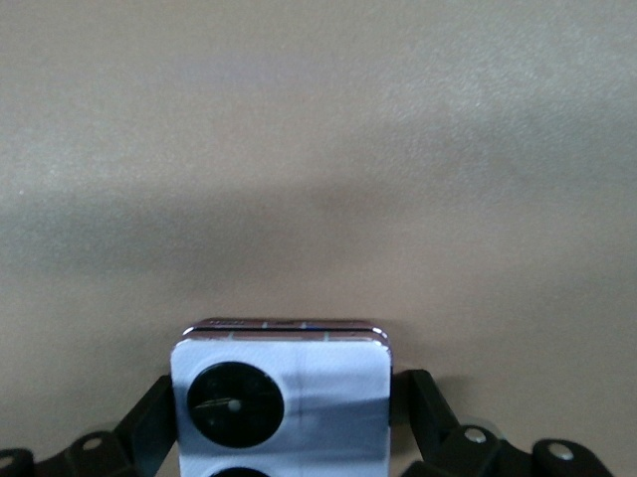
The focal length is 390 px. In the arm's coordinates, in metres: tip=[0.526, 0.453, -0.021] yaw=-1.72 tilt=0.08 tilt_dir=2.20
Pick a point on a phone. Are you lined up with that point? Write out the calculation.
Phone: pixel (282, 397)
Spot straight below the gripper: (295, 380)
Error right in the image ≈ 0.000 m
Error up in the image ≈ 0.014 m (measured in the arm's xy plane; from this camera angle, the point appears below the landing spot)
Image right, in the arm's axes = (cos(yaw), sin(yaw)) = (cos(-1.72), sin(-1.72)) = (-0.149, -0.989)
Image up, in the arm's axes = (-sin(yaw), cos(yaw)) = (0.989, -0.149)
Move = error right × image right + error up × image up = 0.000 × (-0.149, -0.989) + 0.014 × (0.989, -0.149) = (0.014, -0.002) m
New position = tip + move = (0.526, 0.453) + (0.014, -0.002) = (0.540, 0.451) m
Distance to move = √(0.014² + (-0.002)²) = 0.014 m
Lined up (within 0.02 m)? 0.014 < 0.02, so yes
